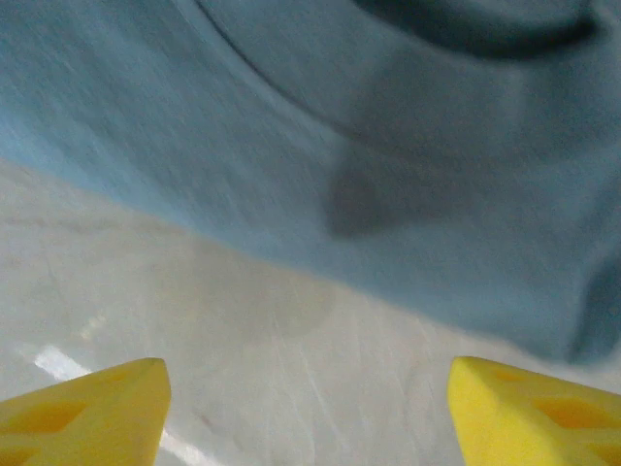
**Question:** How big is the depth gap between point (303, 364) and point (579, 400)? No need to be exact.
**Answer:** 93 millimetres.

**Question:** Who's farther from the camera here, point (475, 420) or point (594, 383)?
**Answer:** Point (594, 383).

**Question:** Work out how far point (444, 380) is from the camera's viewpoint. No need to be exact.
**Answer:** 177 millimetres.

**Question:** At what distance from the camera does point (116, 444) appear? No need to be exact.
**Answer:** 70 millimetres.

**Question:** I want to know how far point (375, 368) is from the camera. No need to be exact.
**Answer:** 170 millimetres.

**Question:** Let me check the distance from point (594, 383) to point (303, 364). No need to be exact.
**Answer:** 154 millimetres.

**Question:** Between point (475, 420) and point (375, 368), how far is it? No need to be exact.
**Answer:** 92 millimetres.

